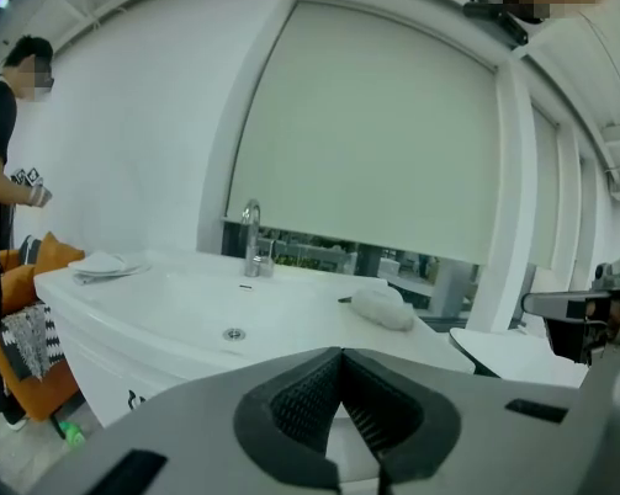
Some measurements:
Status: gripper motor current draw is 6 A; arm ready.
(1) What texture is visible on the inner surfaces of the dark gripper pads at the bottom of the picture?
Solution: The inner surfaces have a fine, raised, grid-like texture.
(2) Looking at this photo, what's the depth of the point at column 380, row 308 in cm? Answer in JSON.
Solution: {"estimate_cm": 43.3}
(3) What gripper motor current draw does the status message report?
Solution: 6 A
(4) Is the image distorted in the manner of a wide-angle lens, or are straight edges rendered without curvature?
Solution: Distorted, wide-angle
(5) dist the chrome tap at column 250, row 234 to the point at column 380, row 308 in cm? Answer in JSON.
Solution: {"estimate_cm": 47.3}
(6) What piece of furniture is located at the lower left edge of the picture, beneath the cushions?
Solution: An orange sofa or chair
